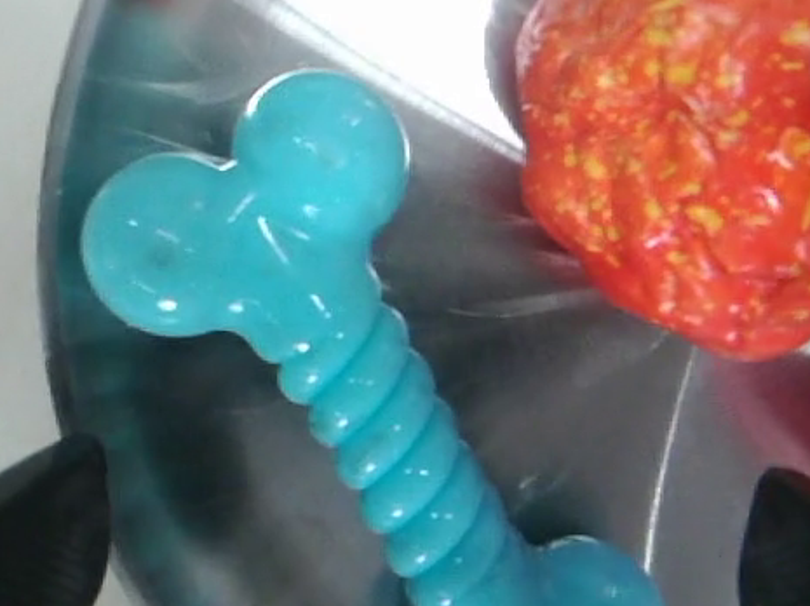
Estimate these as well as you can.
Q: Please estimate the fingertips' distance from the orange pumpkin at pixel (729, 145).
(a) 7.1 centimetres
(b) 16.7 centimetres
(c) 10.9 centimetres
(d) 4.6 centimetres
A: a
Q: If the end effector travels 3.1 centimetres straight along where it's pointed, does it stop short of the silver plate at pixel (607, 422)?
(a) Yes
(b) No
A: a
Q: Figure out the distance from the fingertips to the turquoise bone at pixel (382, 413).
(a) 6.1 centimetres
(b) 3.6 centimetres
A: b
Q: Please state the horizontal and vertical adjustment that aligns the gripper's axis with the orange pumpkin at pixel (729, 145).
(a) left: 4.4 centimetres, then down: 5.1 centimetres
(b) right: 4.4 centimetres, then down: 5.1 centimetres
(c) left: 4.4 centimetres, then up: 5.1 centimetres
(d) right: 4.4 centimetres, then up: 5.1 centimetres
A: d
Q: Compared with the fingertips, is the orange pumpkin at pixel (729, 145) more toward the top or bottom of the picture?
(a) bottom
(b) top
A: b
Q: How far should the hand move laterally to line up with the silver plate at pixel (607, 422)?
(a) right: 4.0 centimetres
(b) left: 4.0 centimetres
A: a
